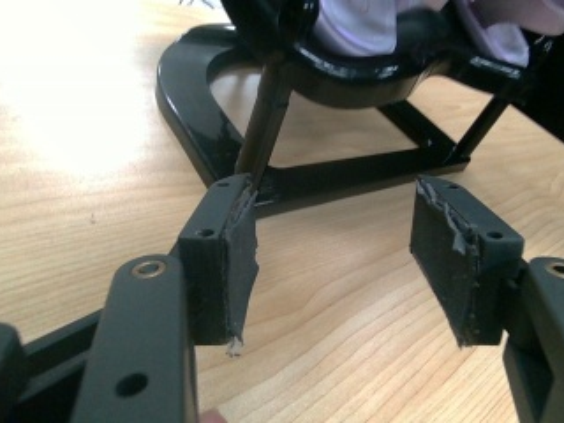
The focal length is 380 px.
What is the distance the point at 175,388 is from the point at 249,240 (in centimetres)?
5.1

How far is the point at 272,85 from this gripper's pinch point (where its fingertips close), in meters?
0.09

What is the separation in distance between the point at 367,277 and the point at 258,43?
0.14m

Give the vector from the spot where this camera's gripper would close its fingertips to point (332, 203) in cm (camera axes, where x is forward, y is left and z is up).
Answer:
(16.1, -2.3, 0.1)

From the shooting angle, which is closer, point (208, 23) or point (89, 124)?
point (89, 124)

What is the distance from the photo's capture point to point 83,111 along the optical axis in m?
0.26

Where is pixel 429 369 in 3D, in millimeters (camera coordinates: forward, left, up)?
(196, -78, -83)

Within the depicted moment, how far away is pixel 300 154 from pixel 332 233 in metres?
0.08

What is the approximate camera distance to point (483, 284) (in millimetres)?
75

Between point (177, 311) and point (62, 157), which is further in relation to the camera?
point (62, 157)

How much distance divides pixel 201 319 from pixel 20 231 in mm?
144

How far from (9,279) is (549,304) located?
192mm

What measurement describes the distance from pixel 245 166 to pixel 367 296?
0.10 m

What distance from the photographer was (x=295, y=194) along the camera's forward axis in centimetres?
24.5

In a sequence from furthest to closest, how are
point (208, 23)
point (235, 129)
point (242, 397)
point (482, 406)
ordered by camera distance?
point (208, 23) > point (235, 129) > point (482, 406) > point (242, 397)

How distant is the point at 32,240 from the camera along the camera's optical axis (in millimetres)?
183

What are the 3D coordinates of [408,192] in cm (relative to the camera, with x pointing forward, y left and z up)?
(30.9, -10.4, 1.5)

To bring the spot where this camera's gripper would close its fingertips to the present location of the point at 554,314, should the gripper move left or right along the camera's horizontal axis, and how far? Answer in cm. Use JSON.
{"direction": "right", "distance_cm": 2.9}

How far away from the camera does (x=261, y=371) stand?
17.0cm

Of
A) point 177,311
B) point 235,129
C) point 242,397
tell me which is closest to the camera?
point 177,311

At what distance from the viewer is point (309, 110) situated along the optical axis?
1.155 ft

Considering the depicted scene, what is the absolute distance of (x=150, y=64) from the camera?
1.060 feet

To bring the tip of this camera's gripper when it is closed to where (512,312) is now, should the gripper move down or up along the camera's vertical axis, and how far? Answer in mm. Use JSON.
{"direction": "down", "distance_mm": 25}

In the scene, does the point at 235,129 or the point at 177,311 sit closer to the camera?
the point at 177,311

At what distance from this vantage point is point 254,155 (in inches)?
8.17

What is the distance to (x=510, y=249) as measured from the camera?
7.2cm

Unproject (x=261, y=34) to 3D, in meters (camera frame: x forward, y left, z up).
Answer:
(0.165, 0.008, 0.076)
